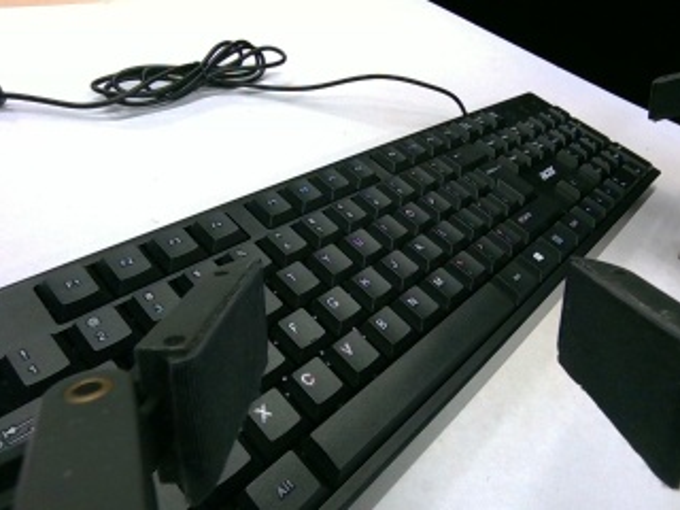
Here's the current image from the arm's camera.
[request] Is the spot at (156, 149) nearer to the point the photo was taken from than the spot at (411, 103)? (Y/N)
[reply] Y
[request] Is the spot at (277, 460) nearer to the point the photo was taken from than the spot at (440, 443)? (Y/N)
[reply] Y
[request] Is the spot at (241, 279) nearer to the point the photo was taken from than the spot at (338, 345)? (Y/N)
[reply] Y
